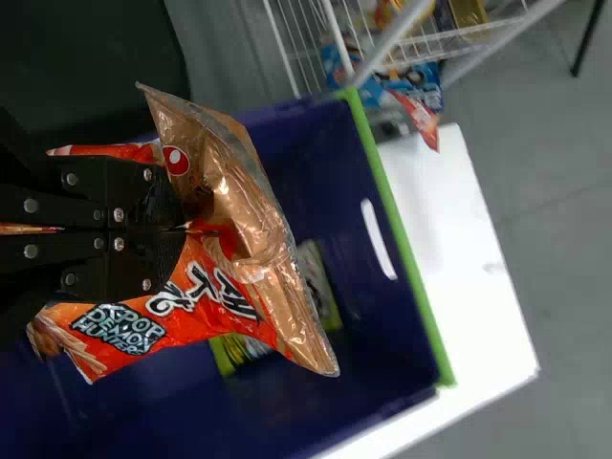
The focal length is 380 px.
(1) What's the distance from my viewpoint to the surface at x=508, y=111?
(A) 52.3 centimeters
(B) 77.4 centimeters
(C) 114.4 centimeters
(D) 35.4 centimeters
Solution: C
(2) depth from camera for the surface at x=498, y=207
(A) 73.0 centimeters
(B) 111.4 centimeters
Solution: B
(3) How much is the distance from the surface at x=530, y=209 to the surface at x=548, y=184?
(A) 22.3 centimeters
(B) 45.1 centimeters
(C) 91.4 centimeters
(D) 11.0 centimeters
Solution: D
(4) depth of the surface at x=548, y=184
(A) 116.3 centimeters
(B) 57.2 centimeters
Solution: A
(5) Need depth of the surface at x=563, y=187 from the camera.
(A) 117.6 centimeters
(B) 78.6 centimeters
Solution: A
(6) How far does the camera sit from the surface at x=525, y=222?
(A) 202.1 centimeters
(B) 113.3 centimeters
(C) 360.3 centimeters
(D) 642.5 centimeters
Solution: B
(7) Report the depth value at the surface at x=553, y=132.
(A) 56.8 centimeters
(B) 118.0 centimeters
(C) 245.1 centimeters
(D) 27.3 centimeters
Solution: B
